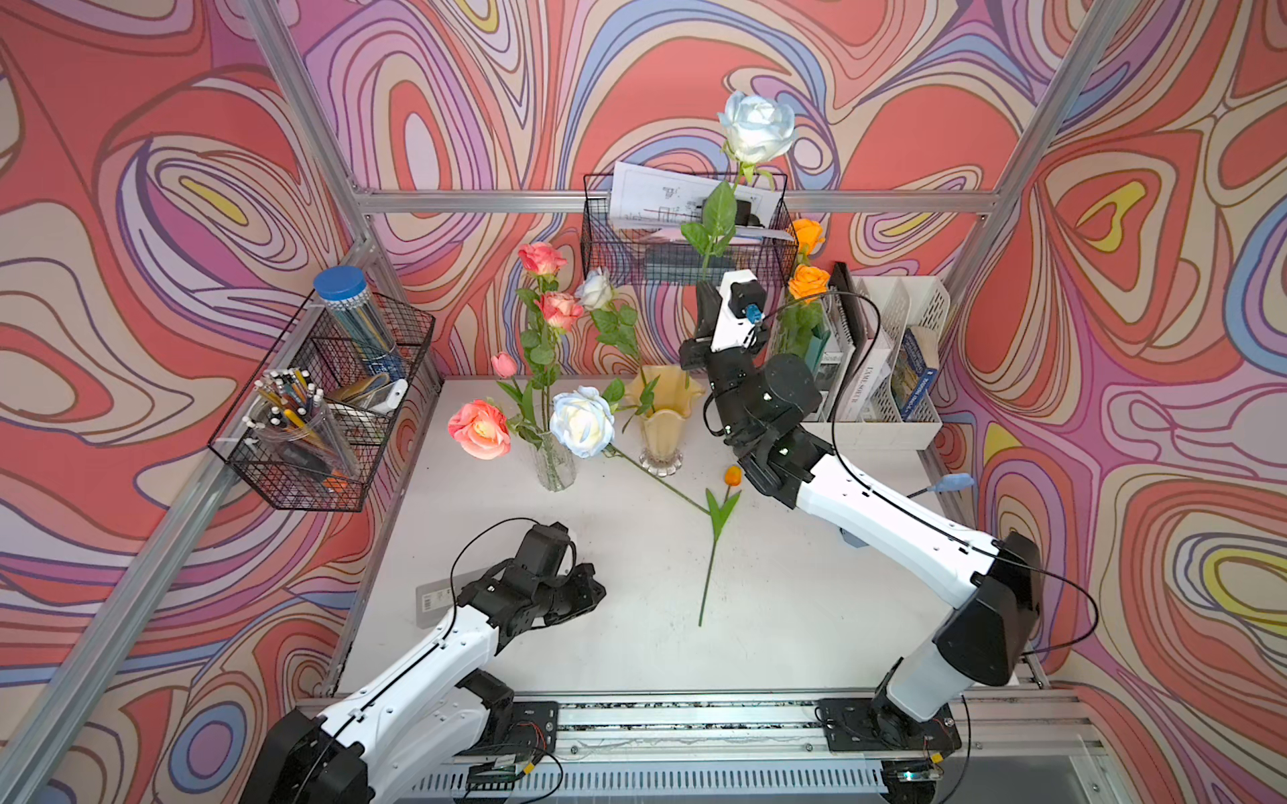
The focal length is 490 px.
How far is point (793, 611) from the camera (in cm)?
87.0
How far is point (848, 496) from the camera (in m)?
0.507
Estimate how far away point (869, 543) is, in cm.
51.0
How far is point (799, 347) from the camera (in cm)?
89.6
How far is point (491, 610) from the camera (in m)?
0.587
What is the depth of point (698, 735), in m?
0.743
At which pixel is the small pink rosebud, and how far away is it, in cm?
(506, 366), 82.1 cm
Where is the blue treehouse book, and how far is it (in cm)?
(913, 375), 102.4 cm
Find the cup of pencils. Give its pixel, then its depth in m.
(296, 421), 0.600 m
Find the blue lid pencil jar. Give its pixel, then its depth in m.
(346, 293), 0.708 m
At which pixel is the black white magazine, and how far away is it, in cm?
(847, 301), 94.1 cm
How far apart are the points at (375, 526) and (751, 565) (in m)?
0.761
